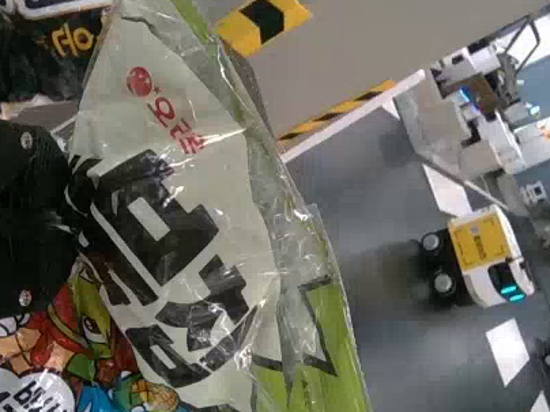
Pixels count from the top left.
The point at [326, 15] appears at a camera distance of 5 feet.
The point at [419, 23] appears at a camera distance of 6 feet.
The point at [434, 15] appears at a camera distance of 5 feet.
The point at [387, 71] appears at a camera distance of 6 feet.
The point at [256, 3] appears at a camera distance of 5 feet.
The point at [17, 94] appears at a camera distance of 1 foot.
